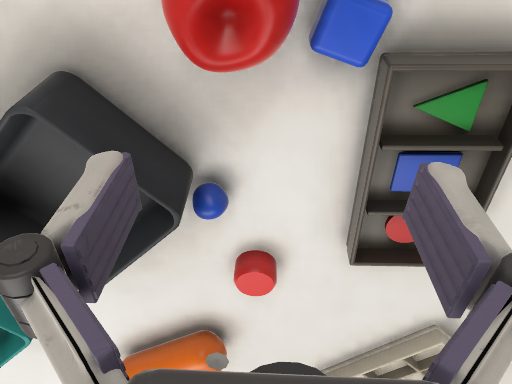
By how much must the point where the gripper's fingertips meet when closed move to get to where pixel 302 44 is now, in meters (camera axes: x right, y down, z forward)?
(0.016, -0.067, 0.044)

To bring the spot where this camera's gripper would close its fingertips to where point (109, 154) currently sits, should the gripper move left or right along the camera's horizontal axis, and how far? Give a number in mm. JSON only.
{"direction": "left", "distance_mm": 54}

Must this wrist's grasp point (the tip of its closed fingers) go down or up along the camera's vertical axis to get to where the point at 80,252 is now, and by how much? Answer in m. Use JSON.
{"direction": "down", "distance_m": 0.018}

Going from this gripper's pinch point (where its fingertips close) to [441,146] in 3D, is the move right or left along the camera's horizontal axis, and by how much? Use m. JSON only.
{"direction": "right", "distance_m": 0.087}

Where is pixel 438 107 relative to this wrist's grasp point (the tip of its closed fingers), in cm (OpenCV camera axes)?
(8.4, -3.9, 5.2)

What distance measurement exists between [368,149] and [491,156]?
0.068 meters

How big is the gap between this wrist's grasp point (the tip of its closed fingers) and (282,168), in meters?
0.090

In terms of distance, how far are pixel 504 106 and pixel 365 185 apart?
0.251ft

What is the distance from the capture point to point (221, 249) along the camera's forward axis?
0.883 feet

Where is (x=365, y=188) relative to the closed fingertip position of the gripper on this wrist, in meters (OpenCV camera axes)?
(0.053, 0.001, 0.071)

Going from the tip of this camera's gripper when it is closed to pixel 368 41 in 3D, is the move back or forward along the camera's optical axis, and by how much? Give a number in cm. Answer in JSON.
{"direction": "forward", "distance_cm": 2.7}

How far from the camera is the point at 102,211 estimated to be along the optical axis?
0.356ft

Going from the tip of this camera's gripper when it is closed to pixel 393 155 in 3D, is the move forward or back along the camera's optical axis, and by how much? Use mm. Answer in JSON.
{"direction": "forward", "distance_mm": 73}

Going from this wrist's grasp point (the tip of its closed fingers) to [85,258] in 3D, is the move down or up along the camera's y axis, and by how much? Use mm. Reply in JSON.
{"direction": "down", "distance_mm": 20}

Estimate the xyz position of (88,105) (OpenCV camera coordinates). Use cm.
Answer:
(-8.0, -4.2, 18.4)

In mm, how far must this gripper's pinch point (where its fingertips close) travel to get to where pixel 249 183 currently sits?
97

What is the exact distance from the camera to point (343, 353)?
34.7cm

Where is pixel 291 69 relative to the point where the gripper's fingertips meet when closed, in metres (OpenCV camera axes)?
(0.011, -0.058, 0.052)

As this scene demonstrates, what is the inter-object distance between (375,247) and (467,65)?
128mm

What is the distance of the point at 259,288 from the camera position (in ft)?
0.872
